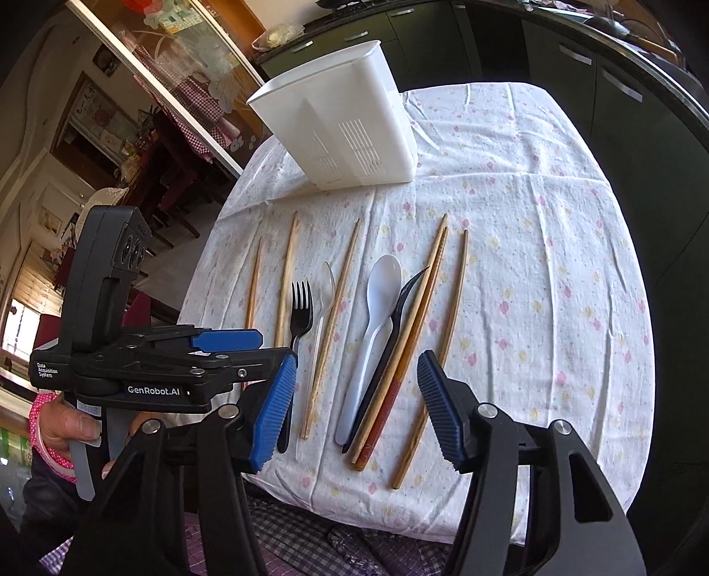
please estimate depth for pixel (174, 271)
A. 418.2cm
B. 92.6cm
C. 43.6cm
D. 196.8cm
D. 196.8cm
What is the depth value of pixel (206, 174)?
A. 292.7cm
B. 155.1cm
B. 155.1cm
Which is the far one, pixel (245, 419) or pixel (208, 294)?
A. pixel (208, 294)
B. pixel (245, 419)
A. pixel (208, 294)
